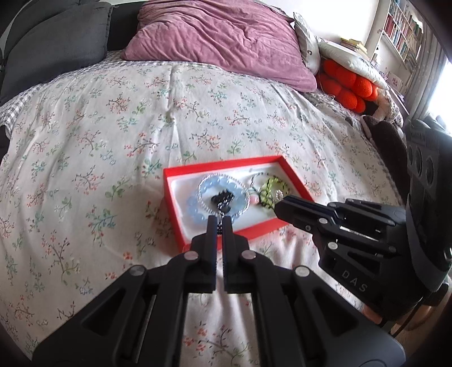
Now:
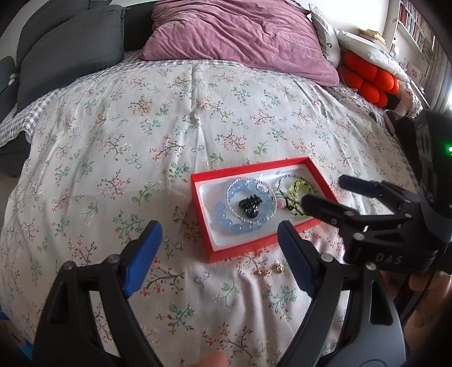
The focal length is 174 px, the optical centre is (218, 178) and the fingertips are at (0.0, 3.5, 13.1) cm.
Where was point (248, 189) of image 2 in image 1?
[221, 185]
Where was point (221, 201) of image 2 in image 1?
[193, 195]
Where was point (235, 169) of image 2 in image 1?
[208, 165]
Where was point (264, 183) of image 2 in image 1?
[237, 180]
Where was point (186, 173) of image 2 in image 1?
[159, 170]
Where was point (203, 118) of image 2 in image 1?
[178, 117]
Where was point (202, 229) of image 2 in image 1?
[173, 223]
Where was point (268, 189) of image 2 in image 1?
[241, 185]
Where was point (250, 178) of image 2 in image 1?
[222, 174]
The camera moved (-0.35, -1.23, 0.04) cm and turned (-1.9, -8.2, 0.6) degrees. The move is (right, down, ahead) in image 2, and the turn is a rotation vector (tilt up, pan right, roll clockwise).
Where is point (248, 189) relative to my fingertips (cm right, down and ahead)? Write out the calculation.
Same point in image 1: (221, 185)
Lens distortion: small
Without the rotation = (221, 185) rotated by (1.9, 8.2, -0.6) degrees = (246, 179)
Shift in y = 179 - 189 = -10 px
Pixels from centre = 179 - 178 = 1 px
Depth = (focal length * move down - pixels from centre * move ahead) / shift = (174 * (-1.23) - 1 * 0.04) / (-10) = (-214.02 - 0.04) / (-10) = -214.06 / (-10) = 21.4 cm
Right of the camera = (x - centre x) * depth / focal length = (248 - 218) * 21.4 / 174 = 3.7 cm
Down from the camera = (y - centre y) * depth / focal length = (189 - 178) * 21.4 / 174 = 1.4 cm
Offset = (right, down, depth) - fingertips = (3.7, 1.4, 21.4) - (0.0, 3.5, 13.1) = (3.7, -2.1, 8.3) cm
Would the fingertips close on that exact spot? no
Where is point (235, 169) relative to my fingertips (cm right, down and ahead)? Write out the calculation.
Same point in image 1: (208, 165)
Lens distortion: small
Without the rotation = (208, 165) rotated by (1.9, 8.2, -0.6) degrees = (233, 159)
Shift in y = 159 - 169 = -10 px
Pixels from centre = 159 - 178 = -19 px
Depth = (focal length * move down - pixels from centre * move ahead) / shift = (174 * (-1.23) - (-19) * 0.04) / (-10) = (-214.02 - (-0.76)) / (-10) = -213.26 / (-10) = 21.3 cm
Right of the camera = (x - centre x) * depth / focal length = (235 - 218) * 21.3 / 174 = 2.1 cm
Down from the camera = (y - centre y) * depth / focal length = (169 - 178) * 21.3 / 174 = -1.1 cm
Offset = (right, down, depth) - fingertips = (2.1, -1.1, 21.3) - (0.0, 3.5, 13.1) = (2.1, -4.6, 8.2) cm
Would the fingertips close on that exact spot? no
